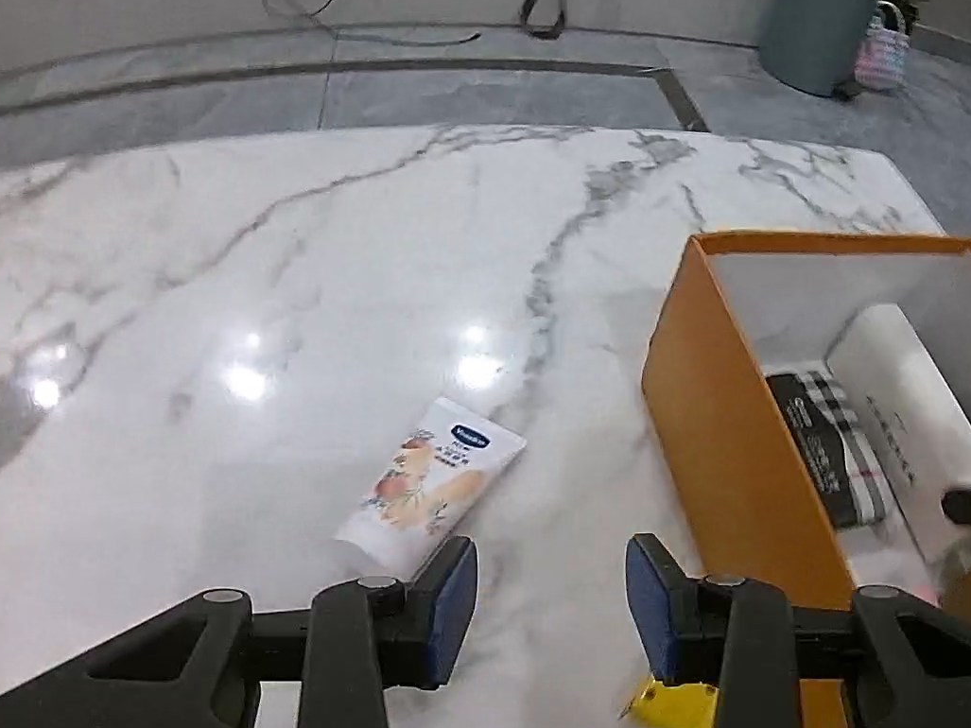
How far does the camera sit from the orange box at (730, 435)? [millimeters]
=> About 315mm.
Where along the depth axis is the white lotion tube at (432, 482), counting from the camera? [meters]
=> About 0.345m.
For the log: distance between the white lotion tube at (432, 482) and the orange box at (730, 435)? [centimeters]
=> About 14.6cm.
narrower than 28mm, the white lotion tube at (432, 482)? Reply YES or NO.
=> NO.
